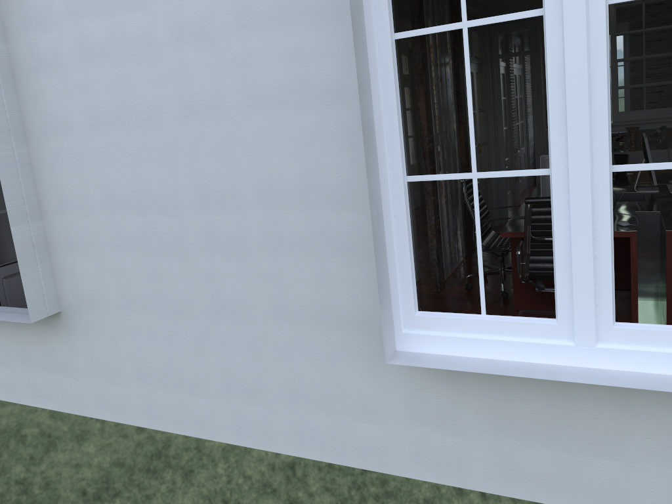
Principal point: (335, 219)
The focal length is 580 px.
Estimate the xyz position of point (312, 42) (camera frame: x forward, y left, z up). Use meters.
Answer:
(2.47, 0.10, 0.75)

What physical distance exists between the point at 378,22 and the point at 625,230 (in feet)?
8.21

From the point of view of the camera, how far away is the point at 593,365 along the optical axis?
2.11 metres

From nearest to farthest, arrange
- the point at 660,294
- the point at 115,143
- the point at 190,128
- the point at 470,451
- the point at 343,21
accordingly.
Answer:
the point at 343,21 < the point at 470,451 < the point at 190,128 < the point at 115,143 < the point at 660,294

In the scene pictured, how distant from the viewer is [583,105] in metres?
1.94

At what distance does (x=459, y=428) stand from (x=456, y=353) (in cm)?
44

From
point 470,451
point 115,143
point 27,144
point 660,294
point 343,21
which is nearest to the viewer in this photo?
point 343,21

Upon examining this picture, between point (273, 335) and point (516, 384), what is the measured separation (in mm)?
1168

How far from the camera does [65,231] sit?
3390mm

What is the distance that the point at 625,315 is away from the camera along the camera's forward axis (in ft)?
14.1

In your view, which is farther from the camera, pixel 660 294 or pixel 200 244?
pixel 660 294

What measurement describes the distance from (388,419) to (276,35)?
5.92 ft

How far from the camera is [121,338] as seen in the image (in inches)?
133

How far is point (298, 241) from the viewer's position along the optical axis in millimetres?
2707

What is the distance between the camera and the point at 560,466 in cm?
239

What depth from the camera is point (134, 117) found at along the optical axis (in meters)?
2.98

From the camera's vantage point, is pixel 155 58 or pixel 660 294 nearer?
pixel 155 58

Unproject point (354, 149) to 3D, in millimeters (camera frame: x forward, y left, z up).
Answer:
(2485, -80, 300)

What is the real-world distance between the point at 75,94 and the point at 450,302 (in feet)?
10.8

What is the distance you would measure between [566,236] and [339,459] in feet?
5.23

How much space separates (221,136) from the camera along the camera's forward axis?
2771 mm

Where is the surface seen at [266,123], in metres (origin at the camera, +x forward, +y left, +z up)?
(2.65, 0.32, 0.44)
